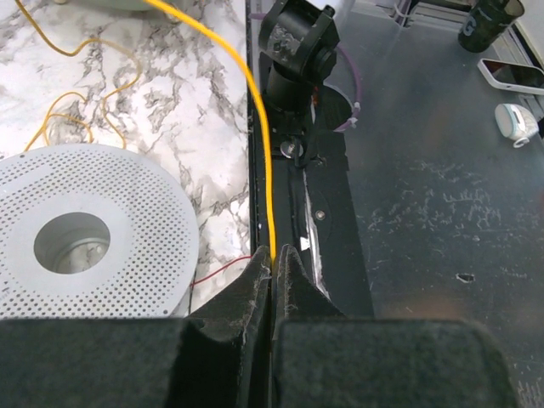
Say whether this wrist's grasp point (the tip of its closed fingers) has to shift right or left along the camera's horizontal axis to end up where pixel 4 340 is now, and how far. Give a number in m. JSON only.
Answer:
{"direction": "left", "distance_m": 0.026}

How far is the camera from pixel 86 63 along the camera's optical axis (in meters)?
0.49

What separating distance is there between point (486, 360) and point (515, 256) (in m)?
0.54

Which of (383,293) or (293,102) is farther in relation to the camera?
(293,102)

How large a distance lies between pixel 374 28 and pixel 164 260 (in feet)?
1.94

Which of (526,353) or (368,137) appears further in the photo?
(368,137)

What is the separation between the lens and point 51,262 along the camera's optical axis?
331mm

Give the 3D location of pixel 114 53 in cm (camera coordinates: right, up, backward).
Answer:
(-21.2, 20.2, -51.0)

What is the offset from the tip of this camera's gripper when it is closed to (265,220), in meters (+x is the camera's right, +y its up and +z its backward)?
(-0.009, 0.001, -0.277)

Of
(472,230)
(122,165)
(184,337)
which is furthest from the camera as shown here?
(472,230)

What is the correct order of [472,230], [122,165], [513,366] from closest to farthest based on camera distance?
[122,165] < [513,366] < [472,230]

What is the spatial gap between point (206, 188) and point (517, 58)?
0.72 m

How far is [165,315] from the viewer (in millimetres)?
289

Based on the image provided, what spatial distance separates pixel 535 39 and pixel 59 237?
9.945ft

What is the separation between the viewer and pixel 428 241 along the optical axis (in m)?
0.46

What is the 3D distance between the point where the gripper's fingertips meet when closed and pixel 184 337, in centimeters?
11.6

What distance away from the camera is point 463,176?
52.7 cm

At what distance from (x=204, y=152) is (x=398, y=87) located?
0.35 meters

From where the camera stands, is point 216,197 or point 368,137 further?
point 368,137

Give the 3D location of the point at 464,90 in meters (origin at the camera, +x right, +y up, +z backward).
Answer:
(0.345, 0.203, -0.636)

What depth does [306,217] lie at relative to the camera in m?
0.44

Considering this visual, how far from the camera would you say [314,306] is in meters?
0.09

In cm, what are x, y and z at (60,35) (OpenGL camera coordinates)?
(-28.0, 22.4, -50.7)

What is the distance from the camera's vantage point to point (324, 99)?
548 millimetres

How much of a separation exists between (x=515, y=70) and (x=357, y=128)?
1.344 feet

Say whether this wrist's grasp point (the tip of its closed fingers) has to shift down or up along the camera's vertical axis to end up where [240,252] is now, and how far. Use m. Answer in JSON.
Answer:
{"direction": "down", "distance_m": 0.031}

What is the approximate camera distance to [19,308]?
0.899 feet
